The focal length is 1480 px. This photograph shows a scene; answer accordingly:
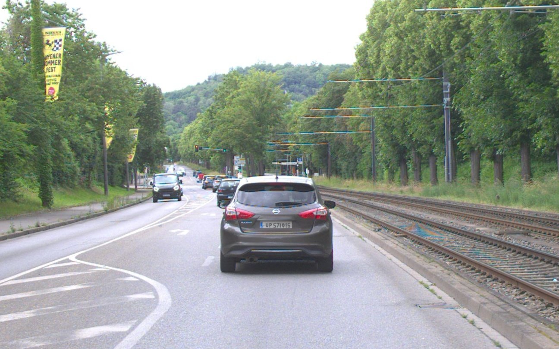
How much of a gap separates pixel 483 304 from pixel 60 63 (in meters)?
56.0

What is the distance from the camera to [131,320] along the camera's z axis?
51.7 ft

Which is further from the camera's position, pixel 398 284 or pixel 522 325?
pixel 398 284

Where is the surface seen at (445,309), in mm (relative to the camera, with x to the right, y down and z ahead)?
(1940, 1562, 17190)

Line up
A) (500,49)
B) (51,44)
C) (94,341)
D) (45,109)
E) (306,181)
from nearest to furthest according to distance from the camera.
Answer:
(94,341), (306,181), (45,109), (51,44), (500,49)

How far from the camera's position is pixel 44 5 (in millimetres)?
71066

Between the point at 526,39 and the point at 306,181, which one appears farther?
the point at 526,39

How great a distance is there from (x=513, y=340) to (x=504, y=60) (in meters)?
61.8

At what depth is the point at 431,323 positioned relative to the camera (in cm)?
1525

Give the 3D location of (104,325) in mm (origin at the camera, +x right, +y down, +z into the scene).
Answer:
(-1794, 1541, 15126)

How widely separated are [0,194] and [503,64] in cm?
2639

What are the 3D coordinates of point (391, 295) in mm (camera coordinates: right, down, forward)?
(1444, 1543, 18937)

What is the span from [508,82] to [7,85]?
1012 inches

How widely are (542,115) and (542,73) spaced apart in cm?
651

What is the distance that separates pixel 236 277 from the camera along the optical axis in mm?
21999

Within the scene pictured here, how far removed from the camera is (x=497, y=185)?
252 feet

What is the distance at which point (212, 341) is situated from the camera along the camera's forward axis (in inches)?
539

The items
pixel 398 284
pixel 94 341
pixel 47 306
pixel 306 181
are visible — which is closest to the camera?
pixel 94 341

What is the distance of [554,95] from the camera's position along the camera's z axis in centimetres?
6452

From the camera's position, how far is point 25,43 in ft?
236

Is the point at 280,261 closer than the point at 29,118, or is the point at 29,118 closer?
the point at 280,261

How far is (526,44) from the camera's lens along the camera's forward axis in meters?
65.3

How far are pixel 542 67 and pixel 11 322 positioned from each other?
174 ft
